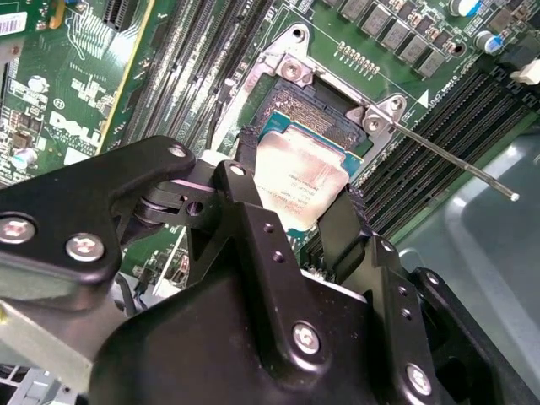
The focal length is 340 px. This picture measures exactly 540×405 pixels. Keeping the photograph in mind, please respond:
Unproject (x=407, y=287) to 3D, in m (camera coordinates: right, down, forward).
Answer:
(0.040, 0.025, 0.095)

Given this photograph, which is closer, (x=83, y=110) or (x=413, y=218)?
(x=83, y=110)

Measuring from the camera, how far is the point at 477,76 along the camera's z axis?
14.6cm

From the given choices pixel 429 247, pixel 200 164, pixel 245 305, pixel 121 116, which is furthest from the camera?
pixel 429 247

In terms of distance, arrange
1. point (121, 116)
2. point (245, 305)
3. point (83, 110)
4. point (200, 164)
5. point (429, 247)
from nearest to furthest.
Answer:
1. point (245, 305)
2. point (200, 164)
3. point (121, 116)
4. point (83, 110)
5. point (429, 247)

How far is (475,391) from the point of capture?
81mm

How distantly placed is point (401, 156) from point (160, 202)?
0.12 m

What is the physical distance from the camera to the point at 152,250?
21.9 centimetres

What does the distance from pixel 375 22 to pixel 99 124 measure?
0.449ft

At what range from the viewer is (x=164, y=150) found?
10.1cm

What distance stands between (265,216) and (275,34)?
3.61 inches

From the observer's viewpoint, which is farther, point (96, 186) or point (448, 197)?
point (448, 197)

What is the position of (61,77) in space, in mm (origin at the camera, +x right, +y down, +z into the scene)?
(-98, -58, 156)

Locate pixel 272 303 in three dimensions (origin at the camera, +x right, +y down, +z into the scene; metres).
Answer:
(0.001, 0.020, 0.065)

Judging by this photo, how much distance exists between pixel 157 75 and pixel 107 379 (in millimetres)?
133

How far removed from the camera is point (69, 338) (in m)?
0.06

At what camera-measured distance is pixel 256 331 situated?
0.07 metres

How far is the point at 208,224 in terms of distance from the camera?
0.358ft

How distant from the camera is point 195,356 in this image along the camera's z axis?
56 mm

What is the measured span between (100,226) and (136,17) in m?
0.11

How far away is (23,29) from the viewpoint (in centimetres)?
11.8

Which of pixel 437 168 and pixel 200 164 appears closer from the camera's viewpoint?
pixel 200 164

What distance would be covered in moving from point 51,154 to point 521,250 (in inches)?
9.26
